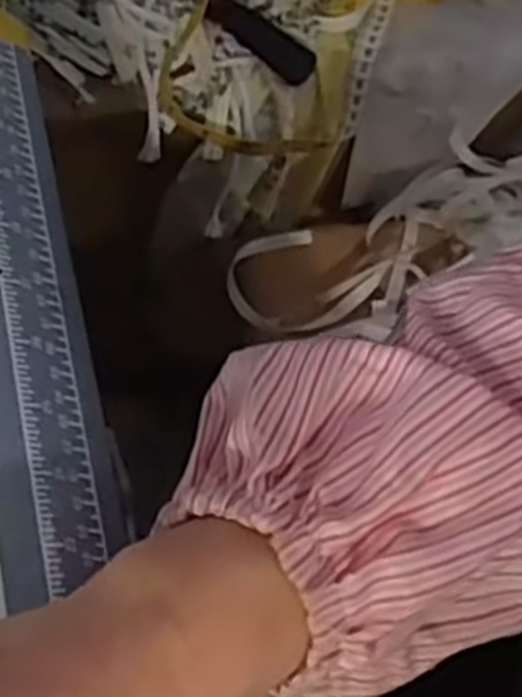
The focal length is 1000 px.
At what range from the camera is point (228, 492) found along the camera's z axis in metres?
0.285

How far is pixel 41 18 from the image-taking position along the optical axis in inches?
25.08

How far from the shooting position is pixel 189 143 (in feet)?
2.066

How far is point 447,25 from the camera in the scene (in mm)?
661

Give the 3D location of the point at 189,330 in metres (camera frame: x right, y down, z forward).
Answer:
(-0.061, -0.014, 0.846)

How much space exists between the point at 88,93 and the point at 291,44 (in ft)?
0.421

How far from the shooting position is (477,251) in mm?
682

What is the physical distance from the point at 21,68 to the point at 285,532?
257 millimetres

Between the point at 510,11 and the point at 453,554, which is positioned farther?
the point at 510,11

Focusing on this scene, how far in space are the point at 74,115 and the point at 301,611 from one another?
430 mm

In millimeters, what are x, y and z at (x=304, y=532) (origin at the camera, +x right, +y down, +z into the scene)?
(11, 50, 269)

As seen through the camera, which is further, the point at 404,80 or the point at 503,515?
the point at 404,80

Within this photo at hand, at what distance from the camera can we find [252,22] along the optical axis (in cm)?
64.6

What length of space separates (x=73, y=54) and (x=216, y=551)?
1.445ft

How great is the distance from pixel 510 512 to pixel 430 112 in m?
0.450

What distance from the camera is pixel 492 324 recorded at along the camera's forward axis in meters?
0.318

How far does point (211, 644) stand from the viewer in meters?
0.254

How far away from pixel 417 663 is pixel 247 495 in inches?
3.05

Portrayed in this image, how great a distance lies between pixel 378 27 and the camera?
642 millimetres

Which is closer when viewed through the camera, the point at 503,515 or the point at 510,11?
the point at 503,515

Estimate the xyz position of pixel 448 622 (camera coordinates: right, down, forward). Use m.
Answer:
(0.056, 0.083, 0.304)
